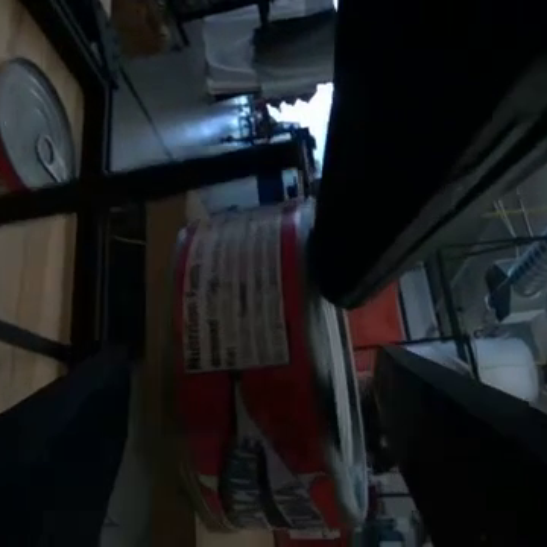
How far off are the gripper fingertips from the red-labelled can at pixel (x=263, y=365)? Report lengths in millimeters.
16 millimeters
